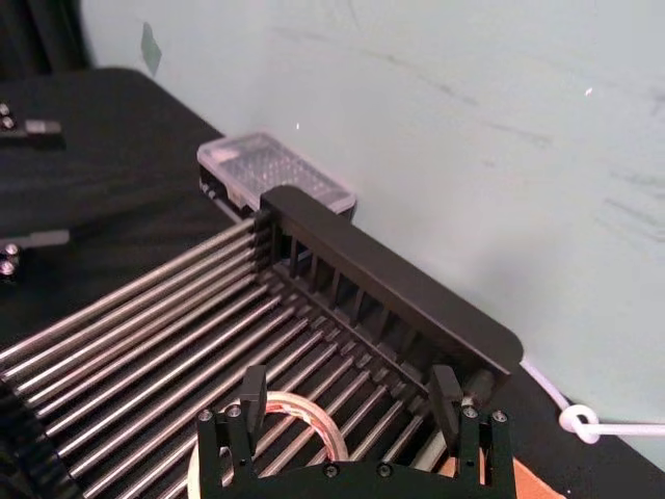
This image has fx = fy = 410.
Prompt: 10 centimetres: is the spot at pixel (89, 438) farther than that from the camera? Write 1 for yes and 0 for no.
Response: 1

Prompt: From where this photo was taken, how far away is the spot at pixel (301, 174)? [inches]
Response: 16.3 inches

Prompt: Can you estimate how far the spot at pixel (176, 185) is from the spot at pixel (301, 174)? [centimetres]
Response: 15.2 centimetres

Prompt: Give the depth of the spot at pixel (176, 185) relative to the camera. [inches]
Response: 18.1 inches

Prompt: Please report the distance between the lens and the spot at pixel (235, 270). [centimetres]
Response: 33.7 centimetres

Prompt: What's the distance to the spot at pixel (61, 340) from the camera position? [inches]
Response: 9.5 inches

